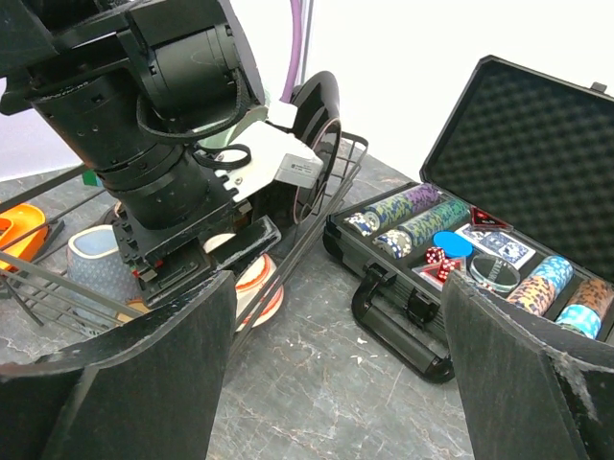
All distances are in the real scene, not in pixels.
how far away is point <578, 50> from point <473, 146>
around 7.1 inches
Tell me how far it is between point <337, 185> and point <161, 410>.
around 24.8 inches
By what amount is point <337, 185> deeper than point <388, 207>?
around 6.4 inches
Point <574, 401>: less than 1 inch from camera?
no
